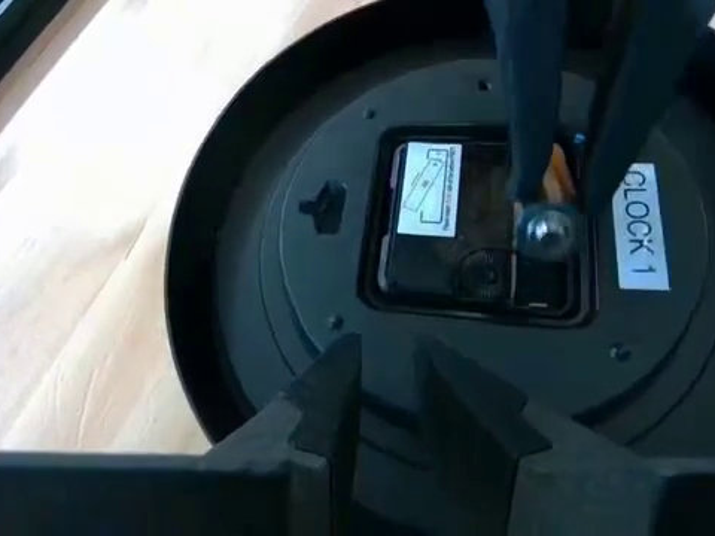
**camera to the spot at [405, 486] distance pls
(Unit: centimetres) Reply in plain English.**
Seen from the camera, the spot at [405, 486] lies at a depth of 13.0cm.

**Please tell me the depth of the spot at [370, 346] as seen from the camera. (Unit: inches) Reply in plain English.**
From the viewpoint of this photo, the spot at [370, 346] is 5.5in away.

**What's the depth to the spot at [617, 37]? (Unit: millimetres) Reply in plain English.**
The camera is separated from the spot at [617, 37] by 93mm.

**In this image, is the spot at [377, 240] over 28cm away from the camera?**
no

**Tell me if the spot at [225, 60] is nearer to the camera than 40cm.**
yes

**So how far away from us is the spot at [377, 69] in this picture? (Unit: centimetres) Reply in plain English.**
The spot at [377, 69] has a depth from the camera of 19.6cm.

